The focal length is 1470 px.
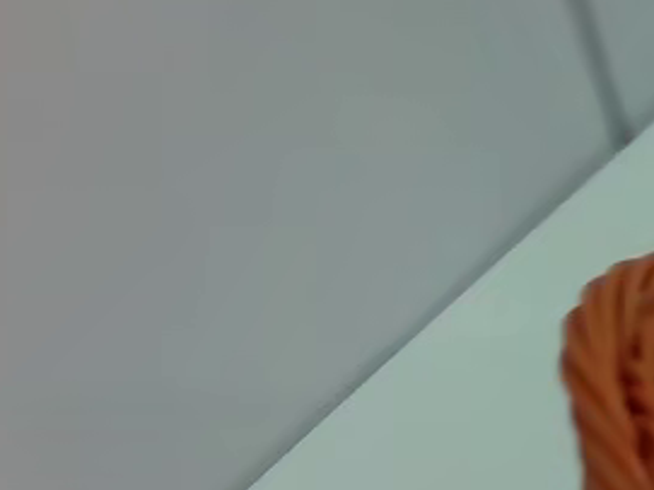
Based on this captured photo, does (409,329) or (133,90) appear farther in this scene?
(409,329)

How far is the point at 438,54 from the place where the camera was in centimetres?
45.3

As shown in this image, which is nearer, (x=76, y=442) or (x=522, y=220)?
(x=76, y=442)

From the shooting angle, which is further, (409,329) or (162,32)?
(409,329)

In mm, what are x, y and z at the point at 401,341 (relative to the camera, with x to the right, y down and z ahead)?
(25, 32, 493)

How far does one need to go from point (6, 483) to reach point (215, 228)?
0.295ft

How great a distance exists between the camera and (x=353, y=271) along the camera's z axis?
0.46 metres

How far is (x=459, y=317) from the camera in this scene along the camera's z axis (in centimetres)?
48.8

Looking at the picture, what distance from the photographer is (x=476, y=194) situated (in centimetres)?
48.8

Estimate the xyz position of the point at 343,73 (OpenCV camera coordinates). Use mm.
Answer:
(5, -49, 430)

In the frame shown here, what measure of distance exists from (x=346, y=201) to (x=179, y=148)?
2.65 inches

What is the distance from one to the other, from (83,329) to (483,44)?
15.7cm

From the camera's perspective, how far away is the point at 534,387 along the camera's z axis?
45.7cm

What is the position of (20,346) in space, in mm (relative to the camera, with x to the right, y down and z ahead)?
(-78, 26, 387)

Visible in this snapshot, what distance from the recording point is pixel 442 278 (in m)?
0.49

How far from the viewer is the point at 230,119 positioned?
40.9cm

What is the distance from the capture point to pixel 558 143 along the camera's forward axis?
50.6 centimetres

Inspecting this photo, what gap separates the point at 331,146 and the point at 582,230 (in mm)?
110

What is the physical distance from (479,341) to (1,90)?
18.4cm

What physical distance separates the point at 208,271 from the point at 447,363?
0.10 meters

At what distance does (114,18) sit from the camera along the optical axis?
14.74 inches
